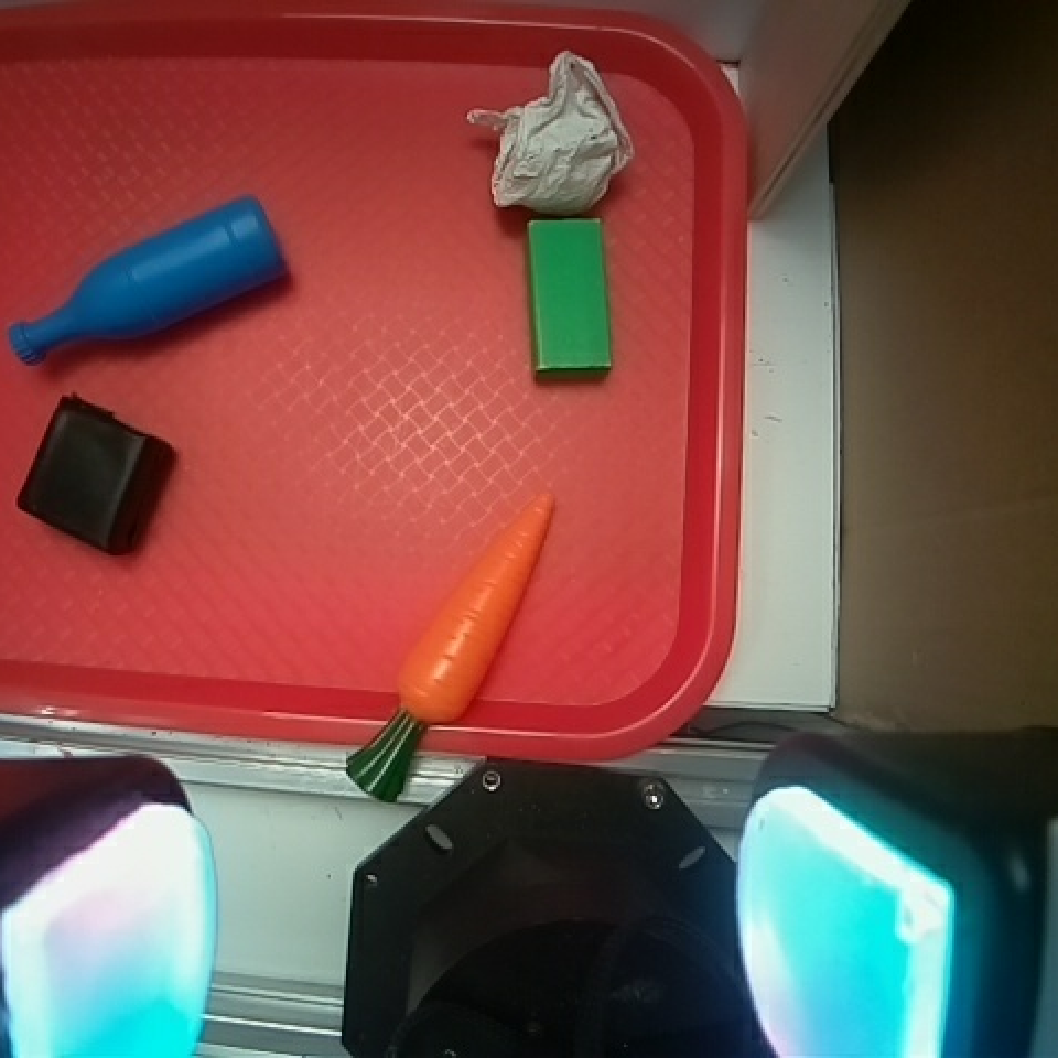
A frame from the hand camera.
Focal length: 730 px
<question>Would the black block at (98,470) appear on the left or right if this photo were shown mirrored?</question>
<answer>right</answer>
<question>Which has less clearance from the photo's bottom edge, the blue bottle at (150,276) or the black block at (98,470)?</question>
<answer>the black block</answer>
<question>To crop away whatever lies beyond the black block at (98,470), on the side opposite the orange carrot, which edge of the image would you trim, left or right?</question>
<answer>left</answer>
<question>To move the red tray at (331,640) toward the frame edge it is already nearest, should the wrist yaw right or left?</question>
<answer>right</answer>
